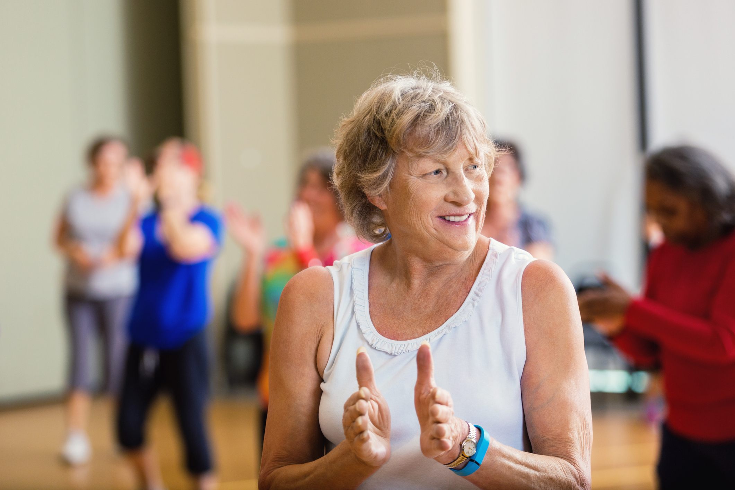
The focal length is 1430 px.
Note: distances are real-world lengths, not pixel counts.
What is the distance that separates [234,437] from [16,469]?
147cm

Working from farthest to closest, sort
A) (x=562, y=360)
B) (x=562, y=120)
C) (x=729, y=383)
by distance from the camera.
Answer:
1. (x=562, y=120)
2. (x=729, y=383)
3. (x=562, y=360)

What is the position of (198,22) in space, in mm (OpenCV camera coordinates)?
(-1304, -1719, 10992)

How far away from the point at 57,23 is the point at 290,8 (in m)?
1.88

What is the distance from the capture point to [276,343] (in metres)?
2.88

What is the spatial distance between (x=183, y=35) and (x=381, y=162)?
9360 mm

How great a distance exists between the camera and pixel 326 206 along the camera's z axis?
513 centimetres

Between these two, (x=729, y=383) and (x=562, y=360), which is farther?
(x=729, y=383)

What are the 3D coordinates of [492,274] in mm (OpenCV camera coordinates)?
(246, 58, 2799)

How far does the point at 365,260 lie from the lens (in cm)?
308

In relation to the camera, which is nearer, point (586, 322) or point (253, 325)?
point (586, 322)

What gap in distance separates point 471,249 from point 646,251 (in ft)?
24.3

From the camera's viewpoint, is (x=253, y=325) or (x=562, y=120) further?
(x=562, y=120)

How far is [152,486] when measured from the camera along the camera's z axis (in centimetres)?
614

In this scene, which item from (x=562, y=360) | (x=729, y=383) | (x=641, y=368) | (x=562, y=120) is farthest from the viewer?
(x=562, y=120)

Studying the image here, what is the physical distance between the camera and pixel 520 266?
2.78 meters

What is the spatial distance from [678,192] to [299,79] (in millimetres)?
7604

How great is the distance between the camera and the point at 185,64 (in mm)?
11344

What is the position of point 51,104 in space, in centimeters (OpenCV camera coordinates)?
(-254, -113, 1145)

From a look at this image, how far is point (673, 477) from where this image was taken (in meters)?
4.24

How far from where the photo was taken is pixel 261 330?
10625mm

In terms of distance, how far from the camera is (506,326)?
266cm

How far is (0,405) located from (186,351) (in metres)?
5.13
